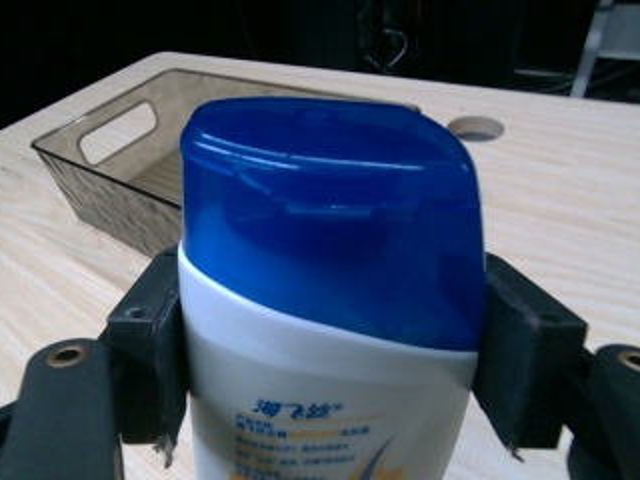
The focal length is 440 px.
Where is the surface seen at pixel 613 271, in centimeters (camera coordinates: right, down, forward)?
(17.4, 1.9, 27.4)

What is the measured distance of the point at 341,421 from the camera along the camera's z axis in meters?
0.07

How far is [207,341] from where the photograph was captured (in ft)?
0.24

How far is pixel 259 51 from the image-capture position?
1442 mm

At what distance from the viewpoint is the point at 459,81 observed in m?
1.62

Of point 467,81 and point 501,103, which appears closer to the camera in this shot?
point 501,103

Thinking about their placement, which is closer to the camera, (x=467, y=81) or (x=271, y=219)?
(x=271, y=219)

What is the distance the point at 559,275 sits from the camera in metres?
0.28

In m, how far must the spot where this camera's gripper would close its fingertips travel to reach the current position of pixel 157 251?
0.22

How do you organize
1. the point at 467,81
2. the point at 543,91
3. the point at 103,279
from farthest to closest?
the point at 543,91, the point at 467,81, the point at 103,279

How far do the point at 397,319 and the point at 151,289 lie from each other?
0.04 m

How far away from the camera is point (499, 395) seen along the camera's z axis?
0.08m

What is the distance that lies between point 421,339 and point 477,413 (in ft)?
0.57

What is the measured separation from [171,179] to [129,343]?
0.36 meters

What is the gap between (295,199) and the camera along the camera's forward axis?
0.200 ft

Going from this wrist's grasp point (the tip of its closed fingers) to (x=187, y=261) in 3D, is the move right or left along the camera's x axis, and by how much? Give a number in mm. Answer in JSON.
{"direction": "left", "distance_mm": 21}

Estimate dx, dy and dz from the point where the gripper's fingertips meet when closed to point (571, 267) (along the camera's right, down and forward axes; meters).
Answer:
(0.154, 0.010, 0.167)

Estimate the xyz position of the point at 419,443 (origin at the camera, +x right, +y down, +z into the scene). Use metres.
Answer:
(0.018, 0.037, 0.080)

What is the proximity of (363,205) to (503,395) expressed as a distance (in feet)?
0.15

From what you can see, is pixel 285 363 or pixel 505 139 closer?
pixel 285 363

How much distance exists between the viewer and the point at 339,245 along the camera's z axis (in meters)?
0.06

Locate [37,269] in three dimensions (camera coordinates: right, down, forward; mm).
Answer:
(-228, 23, 329)

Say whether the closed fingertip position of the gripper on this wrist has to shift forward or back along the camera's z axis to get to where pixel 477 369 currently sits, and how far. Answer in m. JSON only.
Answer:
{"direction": "back", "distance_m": 0.026}

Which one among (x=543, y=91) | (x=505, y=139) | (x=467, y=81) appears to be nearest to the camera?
(x=505, y=139)

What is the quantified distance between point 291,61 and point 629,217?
1388 millimetres

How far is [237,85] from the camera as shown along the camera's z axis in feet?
1.22

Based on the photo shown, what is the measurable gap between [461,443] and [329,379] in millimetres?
170
